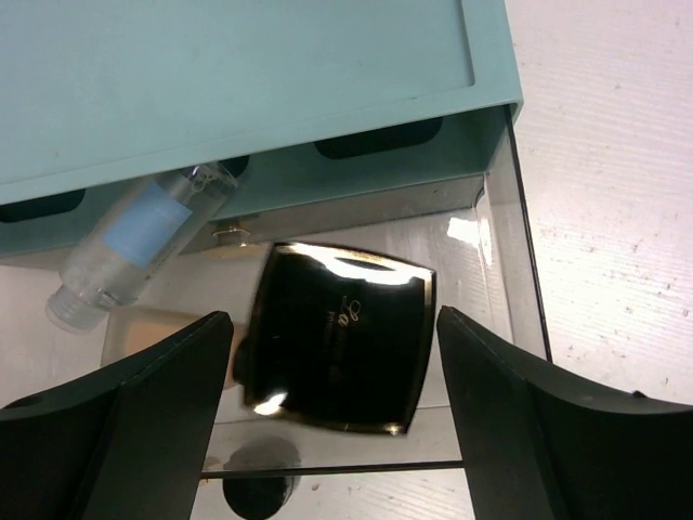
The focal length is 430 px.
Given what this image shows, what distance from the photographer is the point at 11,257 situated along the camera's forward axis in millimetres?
265

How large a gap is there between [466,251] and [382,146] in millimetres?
109

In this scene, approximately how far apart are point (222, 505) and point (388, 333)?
22.8cm

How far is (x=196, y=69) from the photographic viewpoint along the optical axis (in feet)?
0.55

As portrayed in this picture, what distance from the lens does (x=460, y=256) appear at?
297 mm

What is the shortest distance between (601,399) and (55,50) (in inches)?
9.17

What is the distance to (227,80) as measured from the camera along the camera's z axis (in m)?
0.17

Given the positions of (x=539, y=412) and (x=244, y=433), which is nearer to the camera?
(x=539, y=412)

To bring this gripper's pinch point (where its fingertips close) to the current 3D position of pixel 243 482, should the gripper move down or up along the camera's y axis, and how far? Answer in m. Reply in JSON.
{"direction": "down", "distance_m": 0.124}

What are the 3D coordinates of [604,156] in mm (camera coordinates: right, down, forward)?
(172, -72, 285)

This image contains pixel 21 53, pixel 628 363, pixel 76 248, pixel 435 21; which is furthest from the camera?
pixel 628 363

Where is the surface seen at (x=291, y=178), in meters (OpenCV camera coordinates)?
(-0.031, -0.047, 0.235)

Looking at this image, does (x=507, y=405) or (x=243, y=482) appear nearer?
(x=507, y=405)

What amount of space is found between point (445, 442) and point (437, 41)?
0.24 meters

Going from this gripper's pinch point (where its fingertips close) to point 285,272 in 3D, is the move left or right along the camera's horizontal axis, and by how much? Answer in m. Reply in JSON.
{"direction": "left", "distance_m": 0.021}

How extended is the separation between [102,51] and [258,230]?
129mm

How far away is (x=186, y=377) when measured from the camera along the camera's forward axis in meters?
0.11

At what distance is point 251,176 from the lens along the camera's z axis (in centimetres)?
23.9

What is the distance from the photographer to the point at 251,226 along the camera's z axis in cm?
27.1

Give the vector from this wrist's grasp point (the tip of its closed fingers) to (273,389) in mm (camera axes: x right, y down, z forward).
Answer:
(-25, 32, 25)

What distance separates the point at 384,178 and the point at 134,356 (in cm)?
15.8

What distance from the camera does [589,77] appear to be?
0.959 ft

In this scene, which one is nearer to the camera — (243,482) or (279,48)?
(279,48)

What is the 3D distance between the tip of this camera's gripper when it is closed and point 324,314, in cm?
2.8

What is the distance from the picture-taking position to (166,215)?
20.0cm

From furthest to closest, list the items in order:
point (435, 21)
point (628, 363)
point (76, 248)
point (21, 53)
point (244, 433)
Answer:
point (244, 433), point (628, 363), point (76, 248), point (21, 53), point (435, 21)

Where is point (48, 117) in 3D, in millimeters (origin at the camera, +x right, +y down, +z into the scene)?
(-127, -62, 179)
